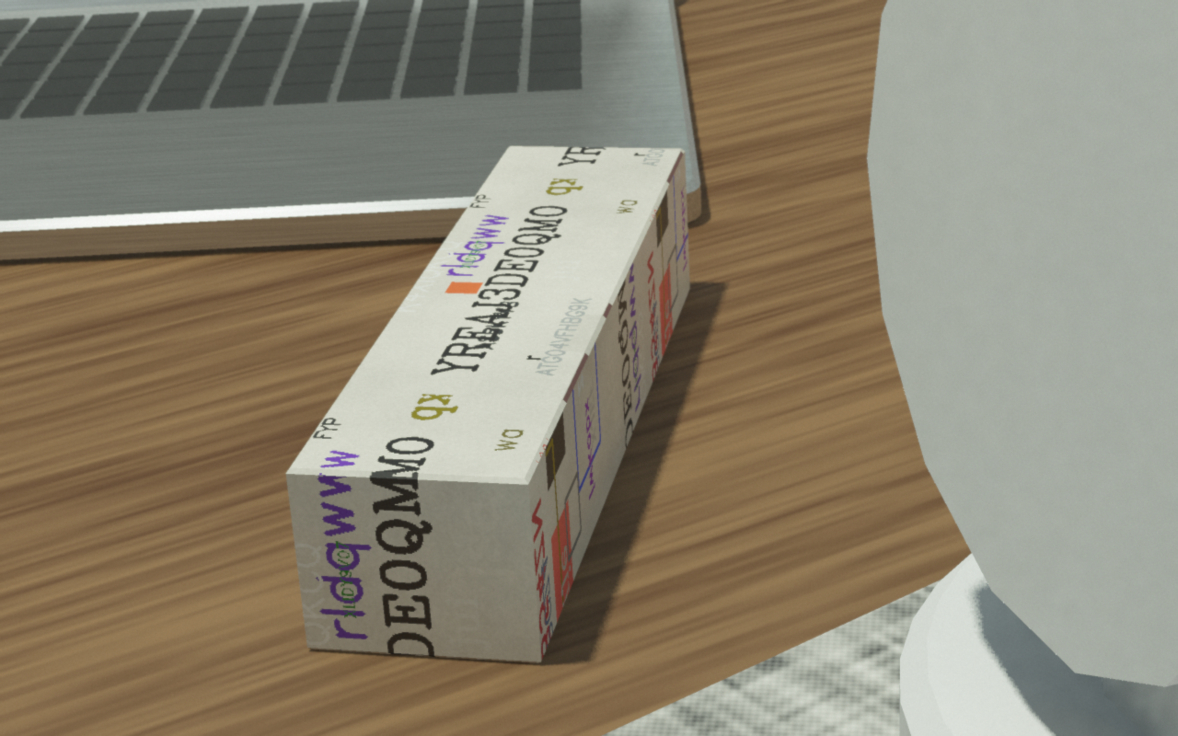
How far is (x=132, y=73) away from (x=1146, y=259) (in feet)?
1.647

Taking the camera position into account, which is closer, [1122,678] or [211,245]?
[1122,678]

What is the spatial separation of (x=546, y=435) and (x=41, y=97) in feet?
1.123

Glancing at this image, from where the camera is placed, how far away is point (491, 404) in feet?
1.349

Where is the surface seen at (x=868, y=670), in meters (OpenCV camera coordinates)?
(0.049, 0.053, 0.391)

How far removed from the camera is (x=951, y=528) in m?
0.436

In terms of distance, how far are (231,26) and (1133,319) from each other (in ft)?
1.748

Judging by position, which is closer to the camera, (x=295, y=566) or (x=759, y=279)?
(x=295, y=566)

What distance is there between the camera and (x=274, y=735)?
1.256ft

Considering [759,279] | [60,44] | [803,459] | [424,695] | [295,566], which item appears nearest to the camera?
[424,695]

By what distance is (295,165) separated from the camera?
24.28 inches

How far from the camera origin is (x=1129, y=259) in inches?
10.06

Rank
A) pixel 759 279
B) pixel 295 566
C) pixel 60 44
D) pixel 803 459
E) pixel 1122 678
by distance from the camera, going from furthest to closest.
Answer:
pixel 60 44 > pixel 759 279 > pixel 803 459 > pixel 295 566 > pixel 1122 678

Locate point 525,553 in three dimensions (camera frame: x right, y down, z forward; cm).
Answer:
(-1.1, 3.2, 38.9)

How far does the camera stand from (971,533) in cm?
31.1

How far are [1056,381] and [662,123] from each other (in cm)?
36.4

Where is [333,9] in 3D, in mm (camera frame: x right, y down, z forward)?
(-87, -122, 758)

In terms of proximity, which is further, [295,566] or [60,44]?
[60,44]

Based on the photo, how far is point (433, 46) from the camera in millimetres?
712

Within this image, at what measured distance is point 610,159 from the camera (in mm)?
531

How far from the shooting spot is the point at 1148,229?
25.0 cm

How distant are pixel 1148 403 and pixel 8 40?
0.562 meters

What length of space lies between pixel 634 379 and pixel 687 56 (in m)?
0.273
